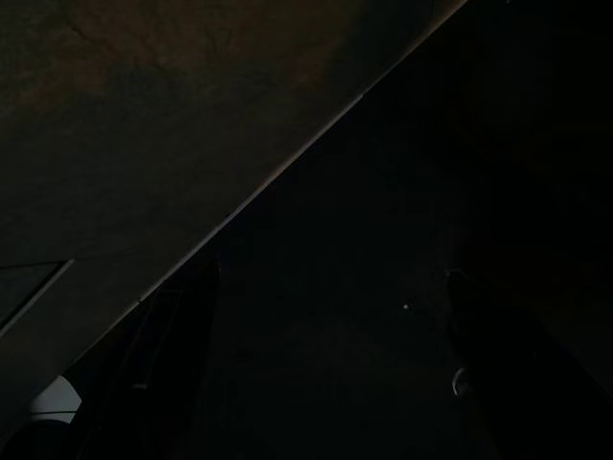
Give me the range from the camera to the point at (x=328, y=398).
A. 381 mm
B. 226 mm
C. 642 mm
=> C.
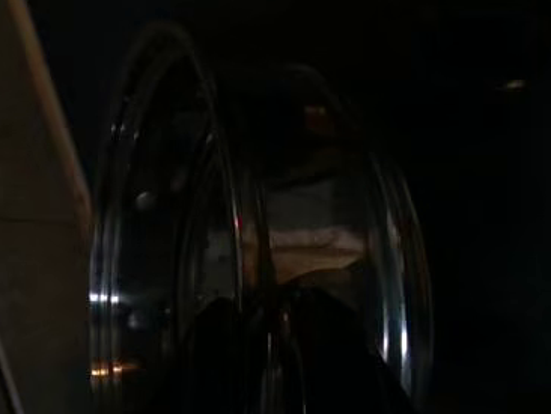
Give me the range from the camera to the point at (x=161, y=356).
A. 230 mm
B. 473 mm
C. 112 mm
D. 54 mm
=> A.
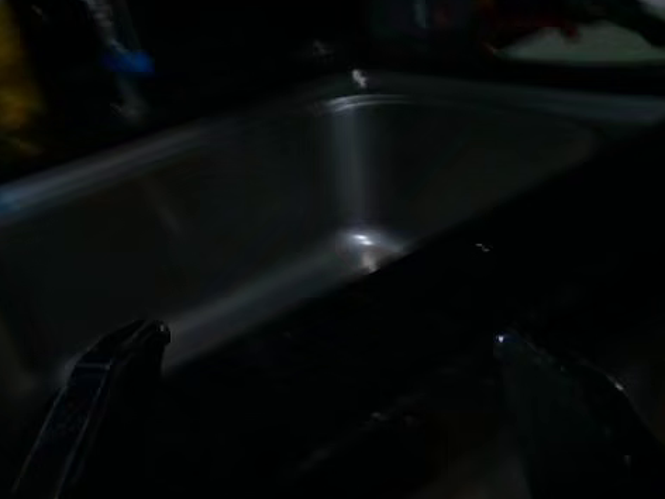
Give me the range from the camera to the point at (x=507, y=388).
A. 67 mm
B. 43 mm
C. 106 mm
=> C.
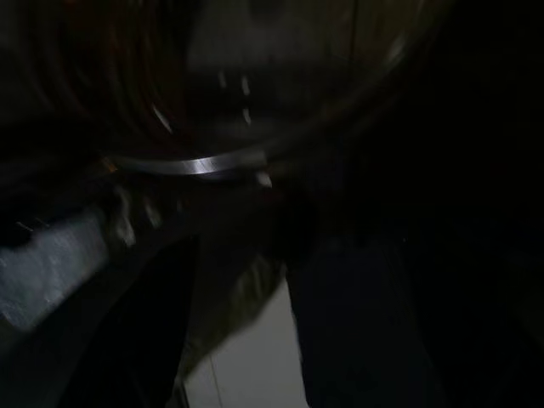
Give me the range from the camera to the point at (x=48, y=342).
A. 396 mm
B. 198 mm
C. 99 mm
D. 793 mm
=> C.
